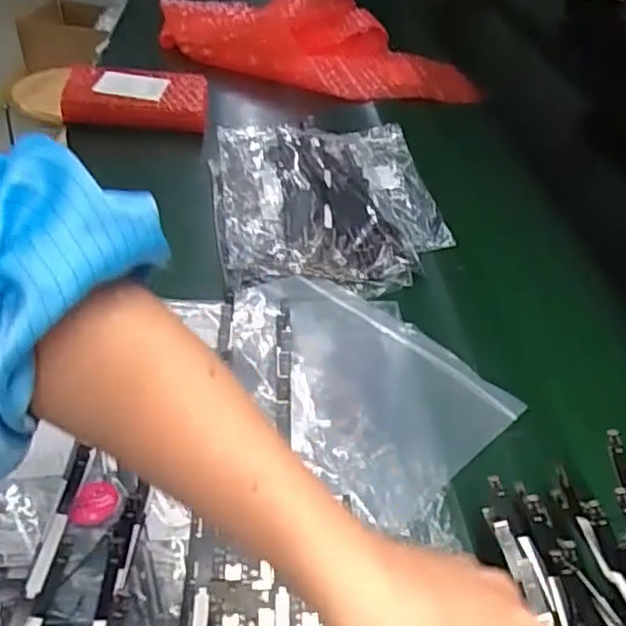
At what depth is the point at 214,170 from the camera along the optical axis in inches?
25.72

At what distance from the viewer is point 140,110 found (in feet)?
2.433

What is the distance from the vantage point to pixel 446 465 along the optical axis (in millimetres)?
380

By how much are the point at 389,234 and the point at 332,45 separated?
51.3cm

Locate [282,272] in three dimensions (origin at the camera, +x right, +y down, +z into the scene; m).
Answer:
(-0.023, -0.032, 0.522)

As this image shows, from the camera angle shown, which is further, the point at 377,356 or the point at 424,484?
the point at 377,356

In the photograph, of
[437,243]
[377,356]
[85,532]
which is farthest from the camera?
[437,243]

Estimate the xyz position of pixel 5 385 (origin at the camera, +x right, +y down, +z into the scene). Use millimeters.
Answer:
(-87, 20, 196)

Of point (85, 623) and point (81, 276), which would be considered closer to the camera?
point (81, 276)

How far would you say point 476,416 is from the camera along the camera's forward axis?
0.410 metres

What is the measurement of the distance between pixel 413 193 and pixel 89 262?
49.4 centimetres

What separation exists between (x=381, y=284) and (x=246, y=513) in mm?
334

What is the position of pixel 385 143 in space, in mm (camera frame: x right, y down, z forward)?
(81, -189, 738)

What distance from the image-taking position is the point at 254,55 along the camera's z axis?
86.4 cm

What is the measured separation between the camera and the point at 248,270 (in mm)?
520

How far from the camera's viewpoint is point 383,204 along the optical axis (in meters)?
0.627

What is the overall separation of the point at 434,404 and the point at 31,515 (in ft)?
0.748

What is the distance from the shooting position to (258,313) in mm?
471

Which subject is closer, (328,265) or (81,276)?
(81,276)

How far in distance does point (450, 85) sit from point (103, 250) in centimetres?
84.1

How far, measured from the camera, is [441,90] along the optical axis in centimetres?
92.2

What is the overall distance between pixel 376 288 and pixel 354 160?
0.215 m

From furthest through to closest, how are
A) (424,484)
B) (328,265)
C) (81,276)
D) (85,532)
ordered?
(328,265), (424,484), (85,532), (81,276)
